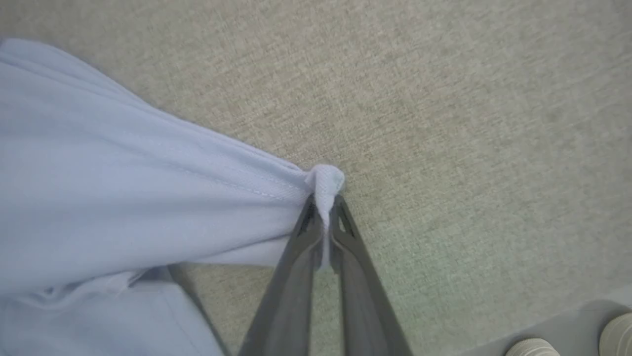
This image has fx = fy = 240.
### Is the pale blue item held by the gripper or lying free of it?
held by the gripper

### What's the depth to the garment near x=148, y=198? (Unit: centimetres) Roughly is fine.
The garment near x=148, y=198 has a depth from the camera of 10 centimeters.

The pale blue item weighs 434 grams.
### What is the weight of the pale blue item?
434 grams

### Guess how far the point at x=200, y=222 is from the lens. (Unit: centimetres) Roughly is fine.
The distance between the camera and the point at x=200, y=222 comes out to 10 centimeters.

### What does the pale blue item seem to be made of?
soft fabric

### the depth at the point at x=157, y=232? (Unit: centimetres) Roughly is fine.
The estimated depth of the point at x=157, y=232 from the camera is 10 centimeters.

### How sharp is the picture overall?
The picture is somewhat soft and hazy, with little crisp detail.

